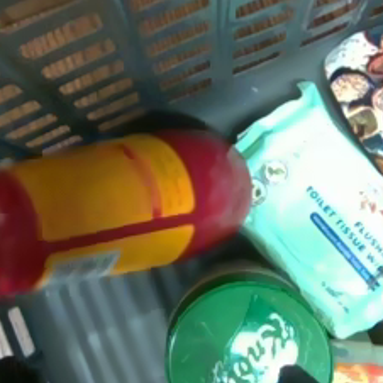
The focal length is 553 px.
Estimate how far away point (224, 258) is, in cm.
29.6
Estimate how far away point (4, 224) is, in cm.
17.3
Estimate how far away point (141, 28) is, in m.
0.185
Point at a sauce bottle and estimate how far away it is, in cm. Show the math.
Location: (85, 210)
Opposite edges: (16, 163), (40, 283)
Size in pixels = sqrt((40 - 16)^2 + (283 - 163)^2) = 122 px
Real size: about 4.2 cm
Distance = focal length * real size / size in pixels = 553 * 4.2 / 122 = 19.0 cm
